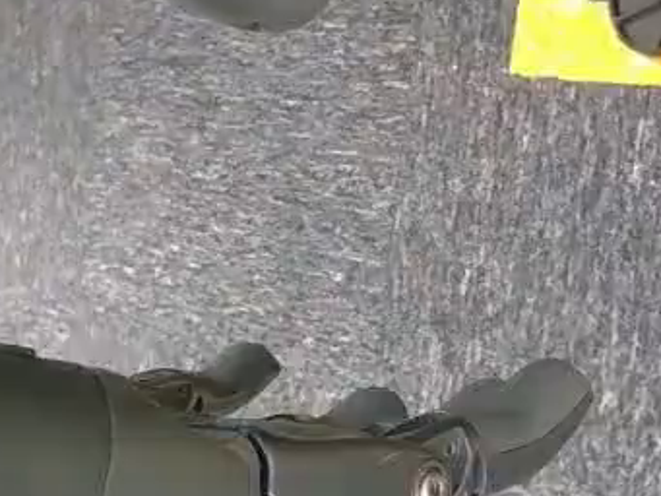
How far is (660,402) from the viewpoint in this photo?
65.2 cm

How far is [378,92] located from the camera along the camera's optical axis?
83.2 centimetres

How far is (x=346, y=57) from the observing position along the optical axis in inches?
33.81

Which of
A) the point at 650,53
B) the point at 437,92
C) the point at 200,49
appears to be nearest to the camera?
the point at 650,53

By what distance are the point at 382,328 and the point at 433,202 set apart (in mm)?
138

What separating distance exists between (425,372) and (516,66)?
0.973 feet

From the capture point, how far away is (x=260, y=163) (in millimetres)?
943

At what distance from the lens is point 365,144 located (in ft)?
2.774

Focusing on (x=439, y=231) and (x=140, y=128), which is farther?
(x=140, y=128)

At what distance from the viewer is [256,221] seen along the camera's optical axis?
0.947m

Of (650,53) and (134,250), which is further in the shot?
(134,250)

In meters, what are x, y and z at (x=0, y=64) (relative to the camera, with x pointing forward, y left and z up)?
(1.318, 0.510, 0.284)

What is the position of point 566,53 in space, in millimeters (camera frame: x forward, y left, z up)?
(703, -200, 165)

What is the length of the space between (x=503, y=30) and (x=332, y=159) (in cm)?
22.5

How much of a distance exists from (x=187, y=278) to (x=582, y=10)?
0.562 metres

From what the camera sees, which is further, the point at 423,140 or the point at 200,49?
the point at 200,49

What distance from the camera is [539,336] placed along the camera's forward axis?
2.371 feet

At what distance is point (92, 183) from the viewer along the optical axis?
1.160 m

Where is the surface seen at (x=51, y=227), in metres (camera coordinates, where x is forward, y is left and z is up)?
(1.230, 0.403, 0.029)

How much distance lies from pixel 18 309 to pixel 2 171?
0.217 meters

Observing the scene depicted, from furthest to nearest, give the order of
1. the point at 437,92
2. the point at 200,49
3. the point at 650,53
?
the point at 200,49, the point at 437,92, the point at 650,53

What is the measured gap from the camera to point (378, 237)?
835 millimetres

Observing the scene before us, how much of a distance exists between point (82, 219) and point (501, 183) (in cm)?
65.6
